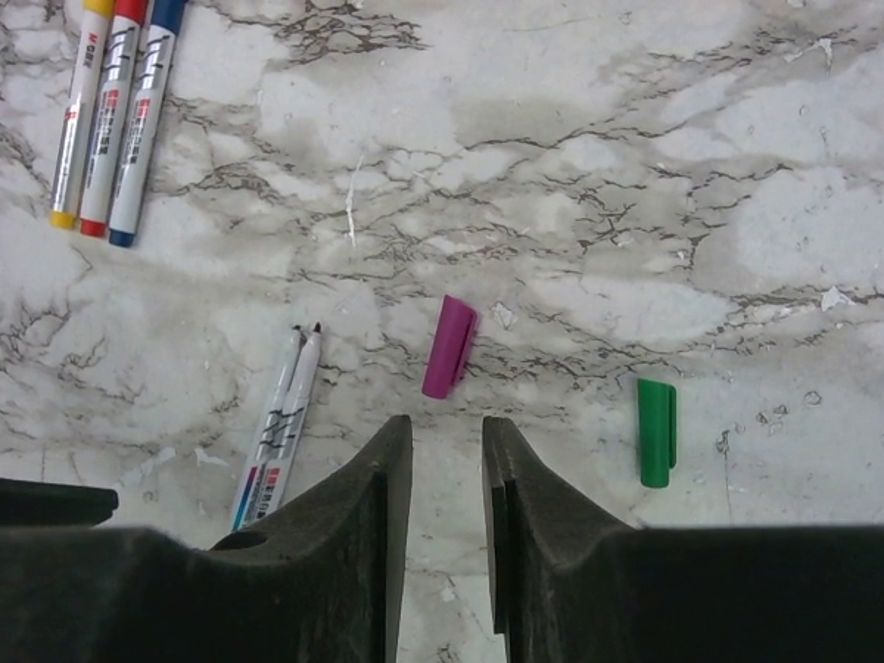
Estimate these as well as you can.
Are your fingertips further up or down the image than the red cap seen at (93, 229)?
down

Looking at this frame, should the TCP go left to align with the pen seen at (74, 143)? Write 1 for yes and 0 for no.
1

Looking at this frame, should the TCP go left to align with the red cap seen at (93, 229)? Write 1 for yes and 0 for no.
1

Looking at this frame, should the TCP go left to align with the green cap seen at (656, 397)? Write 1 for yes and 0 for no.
0

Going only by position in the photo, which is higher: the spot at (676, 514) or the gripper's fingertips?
the gripper's fingertips

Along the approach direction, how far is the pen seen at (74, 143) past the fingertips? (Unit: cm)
17.0 centimeters

